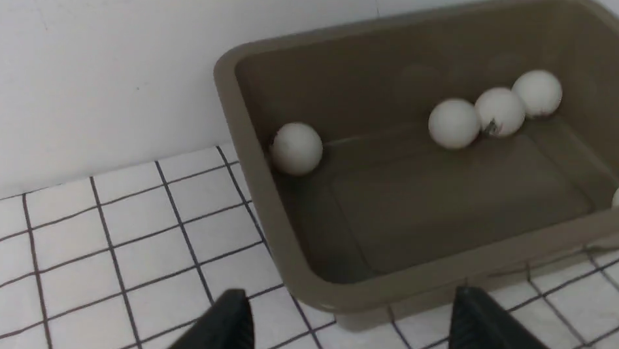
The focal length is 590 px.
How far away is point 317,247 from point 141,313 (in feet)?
0.40

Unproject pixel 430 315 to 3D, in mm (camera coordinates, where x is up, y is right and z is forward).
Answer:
(-90, 77, 370)

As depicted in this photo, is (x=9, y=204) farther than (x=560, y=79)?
No

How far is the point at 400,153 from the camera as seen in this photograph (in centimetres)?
48.0

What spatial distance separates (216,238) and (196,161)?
3.18 inches

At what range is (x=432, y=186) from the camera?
454 mm

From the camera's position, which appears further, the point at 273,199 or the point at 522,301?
the point at 522,301

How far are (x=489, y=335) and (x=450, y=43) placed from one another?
390mm

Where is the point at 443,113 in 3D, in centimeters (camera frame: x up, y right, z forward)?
(4.8, 10.5, 45.9)

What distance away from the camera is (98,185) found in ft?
1.51

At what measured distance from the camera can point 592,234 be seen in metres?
0.30

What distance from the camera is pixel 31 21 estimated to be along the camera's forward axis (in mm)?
370

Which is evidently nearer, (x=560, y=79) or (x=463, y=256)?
(x=463, y=256)

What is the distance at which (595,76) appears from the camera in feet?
1.53

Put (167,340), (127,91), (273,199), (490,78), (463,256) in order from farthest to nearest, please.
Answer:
(490,78) → (127,91) → (167,340) → (273,199) → (463,256)

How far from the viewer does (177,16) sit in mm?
399

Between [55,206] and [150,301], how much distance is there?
0.385 ft

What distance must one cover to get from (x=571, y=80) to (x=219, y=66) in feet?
0.97

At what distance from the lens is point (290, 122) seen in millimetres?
450

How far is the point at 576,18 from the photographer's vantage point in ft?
1.53

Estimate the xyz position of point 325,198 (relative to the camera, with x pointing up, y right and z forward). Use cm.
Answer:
(-1.8, 1.2, 44.8)

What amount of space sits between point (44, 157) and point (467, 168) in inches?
12.61

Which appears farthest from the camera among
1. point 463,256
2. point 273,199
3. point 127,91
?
point 127,91
